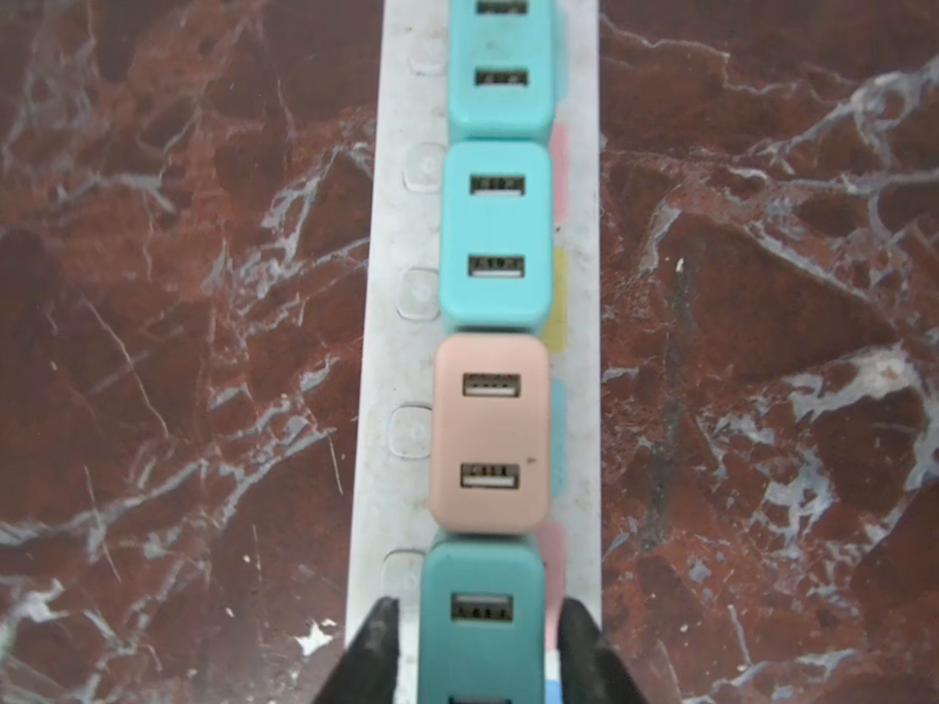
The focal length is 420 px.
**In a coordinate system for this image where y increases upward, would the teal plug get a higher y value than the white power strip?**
no

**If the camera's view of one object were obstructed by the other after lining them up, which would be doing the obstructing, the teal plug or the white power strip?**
the teal plug

